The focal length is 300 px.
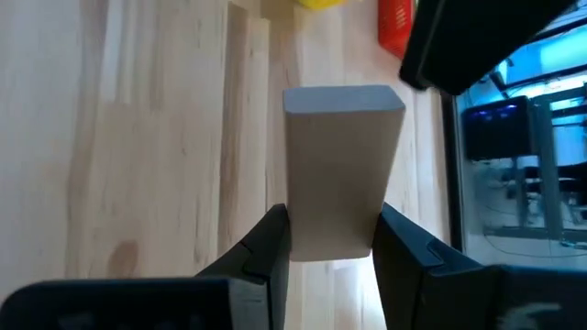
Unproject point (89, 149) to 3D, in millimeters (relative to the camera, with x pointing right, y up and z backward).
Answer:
(-136, 10, -190)

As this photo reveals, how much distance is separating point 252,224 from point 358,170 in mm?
192

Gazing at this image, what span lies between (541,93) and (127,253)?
360.9 cm

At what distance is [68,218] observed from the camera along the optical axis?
181 mm

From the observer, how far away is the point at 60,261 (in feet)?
0.579

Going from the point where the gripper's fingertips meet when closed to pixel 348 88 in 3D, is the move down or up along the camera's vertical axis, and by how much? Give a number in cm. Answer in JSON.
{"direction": "up", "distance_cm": 4.0}

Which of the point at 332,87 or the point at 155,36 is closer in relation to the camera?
the point at 332,87

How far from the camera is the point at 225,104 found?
256mm

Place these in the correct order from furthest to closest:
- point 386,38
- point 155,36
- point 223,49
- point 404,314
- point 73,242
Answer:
point 386,38, point 223,49, point 155,36, point 73,242, point 404,314

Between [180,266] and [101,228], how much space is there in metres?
0.060

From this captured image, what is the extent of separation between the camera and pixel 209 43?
0.825 ft

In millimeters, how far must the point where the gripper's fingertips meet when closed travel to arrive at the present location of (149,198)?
156

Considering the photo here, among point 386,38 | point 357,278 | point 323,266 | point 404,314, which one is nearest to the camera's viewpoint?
point 404,314

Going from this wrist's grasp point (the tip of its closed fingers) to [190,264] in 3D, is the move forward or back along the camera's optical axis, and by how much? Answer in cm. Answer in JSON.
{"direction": "forward", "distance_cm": 11.6}

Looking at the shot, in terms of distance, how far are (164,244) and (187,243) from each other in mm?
17

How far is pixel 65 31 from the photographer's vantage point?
18.8 centimetres

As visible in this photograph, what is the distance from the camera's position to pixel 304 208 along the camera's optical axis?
0.311ft

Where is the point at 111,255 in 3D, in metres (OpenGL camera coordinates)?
(-0.123, -0.059, -0.193)

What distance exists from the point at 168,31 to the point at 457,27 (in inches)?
8.71

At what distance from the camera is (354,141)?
8.0cm

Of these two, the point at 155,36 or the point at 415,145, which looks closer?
the point at 155,36

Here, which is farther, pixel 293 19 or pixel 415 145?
pixel 415 145

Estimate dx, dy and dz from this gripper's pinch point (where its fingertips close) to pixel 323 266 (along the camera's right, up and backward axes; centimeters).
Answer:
(1.4, -8.7, -20.4)

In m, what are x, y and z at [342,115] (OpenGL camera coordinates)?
(0.011, 0.012, -0.075)

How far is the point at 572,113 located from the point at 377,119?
3492mm

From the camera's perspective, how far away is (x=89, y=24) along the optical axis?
0.645ft

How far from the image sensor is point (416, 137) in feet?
1.512
